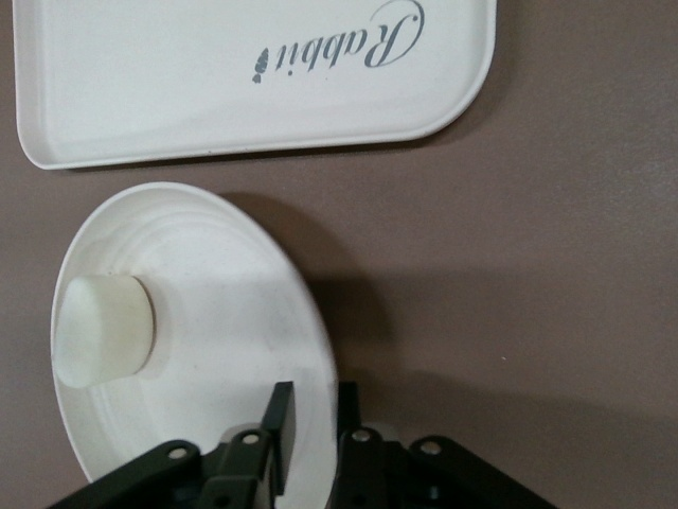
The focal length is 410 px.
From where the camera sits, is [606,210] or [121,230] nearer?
[606,210]

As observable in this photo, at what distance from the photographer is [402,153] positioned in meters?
0.173

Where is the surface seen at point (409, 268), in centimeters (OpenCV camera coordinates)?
(2.9, 0.5, 17.5)

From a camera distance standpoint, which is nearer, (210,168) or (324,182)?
(324,182)

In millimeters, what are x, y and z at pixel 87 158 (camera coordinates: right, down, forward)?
(-159, -61, 253)

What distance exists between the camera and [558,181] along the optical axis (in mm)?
151

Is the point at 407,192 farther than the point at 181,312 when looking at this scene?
No

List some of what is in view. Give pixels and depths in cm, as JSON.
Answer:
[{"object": "plate", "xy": [191, 350], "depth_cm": 22.0}, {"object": "bun", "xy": [104, 330], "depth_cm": 20.9}]

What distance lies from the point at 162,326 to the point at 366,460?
0.542ft

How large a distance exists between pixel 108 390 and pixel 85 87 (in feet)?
0.616

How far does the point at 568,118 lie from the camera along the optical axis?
0.148m

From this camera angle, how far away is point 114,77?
0.240 meters

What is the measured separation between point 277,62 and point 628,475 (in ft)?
0.719

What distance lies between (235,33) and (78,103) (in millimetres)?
127

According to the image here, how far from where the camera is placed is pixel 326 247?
190 millimetres

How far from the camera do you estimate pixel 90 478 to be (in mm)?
238

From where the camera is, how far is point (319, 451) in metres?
0.180

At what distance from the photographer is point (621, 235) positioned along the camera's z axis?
0.470ft
